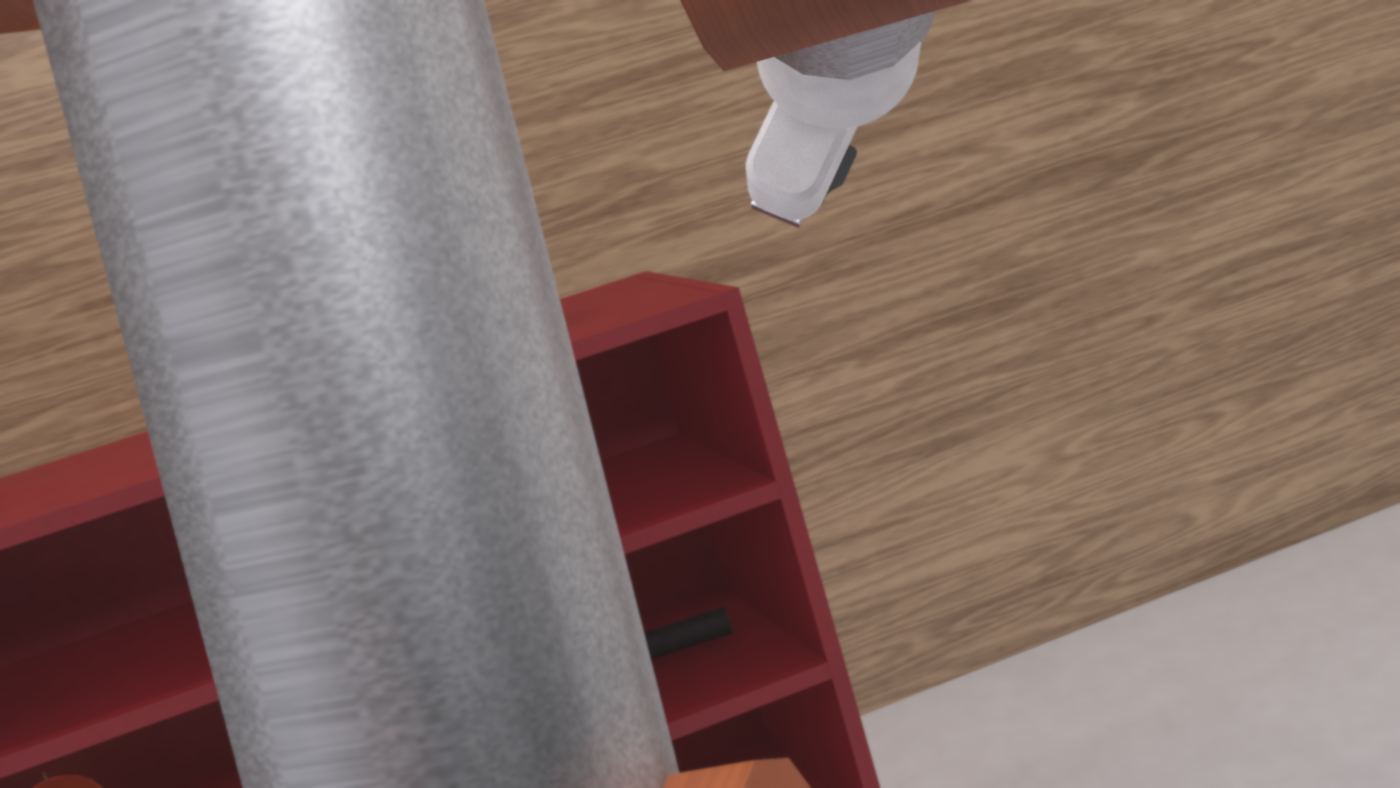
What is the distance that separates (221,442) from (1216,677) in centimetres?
227.4

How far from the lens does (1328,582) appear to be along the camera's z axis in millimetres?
2576

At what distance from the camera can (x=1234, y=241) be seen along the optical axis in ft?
8.76

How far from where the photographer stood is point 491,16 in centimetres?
232.7

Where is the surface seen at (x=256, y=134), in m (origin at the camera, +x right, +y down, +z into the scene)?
(-0.065, -0.038, 0.256)

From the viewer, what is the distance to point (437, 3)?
0.892ft

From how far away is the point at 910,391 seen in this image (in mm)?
2551

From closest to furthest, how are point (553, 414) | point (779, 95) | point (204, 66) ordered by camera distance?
point (204, 66) < point (553, 414) < point (779, 95)

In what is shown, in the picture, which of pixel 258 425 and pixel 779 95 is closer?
pixel 258 425

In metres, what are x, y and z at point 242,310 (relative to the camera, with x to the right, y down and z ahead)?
(-0.067, -0.012, 0.258)

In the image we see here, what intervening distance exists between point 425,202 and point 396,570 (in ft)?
0.18

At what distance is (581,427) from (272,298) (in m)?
0.06

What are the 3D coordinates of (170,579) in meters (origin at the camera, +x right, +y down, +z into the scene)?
(-0.475, 0.166, 1.576)

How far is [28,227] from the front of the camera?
2.20 m

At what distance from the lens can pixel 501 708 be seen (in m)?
0.26

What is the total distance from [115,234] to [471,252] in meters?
0.06

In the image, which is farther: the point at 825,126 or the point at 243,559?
the point at 825,126

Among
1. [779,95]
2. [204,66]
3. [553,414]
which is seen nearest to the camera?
[204,66]

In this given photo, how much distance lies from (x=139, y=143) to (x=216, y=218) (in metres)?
0.02

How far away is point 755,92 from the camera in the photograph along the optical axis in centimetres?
243.7

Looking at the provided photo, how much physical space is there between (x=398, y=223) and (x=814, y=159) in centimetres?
40.8

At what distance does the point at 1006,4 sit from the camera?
252.6 centimetres

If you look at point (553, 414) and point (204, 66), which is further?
point (553, 414)
